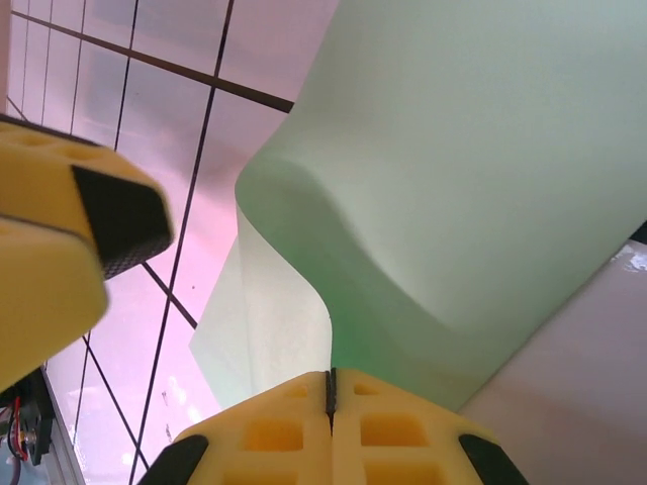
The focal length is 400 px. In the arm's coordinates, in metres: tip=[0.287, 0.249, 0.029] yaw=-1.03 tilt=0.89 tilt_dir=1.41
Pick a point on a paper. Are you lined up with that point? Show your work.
Paper: at (485, 182)
Spot straight below the gripper: (379, 378)
Offset right in the image ≈ 0.031 m
Offset up in the image ≈ 0.046 m
Image right, in the arm's axes = (cos(yaw), sin(yaw)) = (cos(-1.03), sin(-1.03)) = (0.515, -0.857)
Image up, in the arm's axes = (-sin(yaw), cos(yaw)) = (0.857, 0.515)
Move = offset right × image right + offset up × image up = 0.031 × (0.515, -0.857) + 0.046 × (0.857, 0.515) = (0.055, -0.003) m
New position = tip + move = (0.287, 0.249) + (0.055, -0.003) = (0.342, 0.246) m
Distance to move = √(0.055² + (-0.003)²) = 0.055 m
Lined up (within 0.02 m)? 0.055 ≥ 0.02, so no
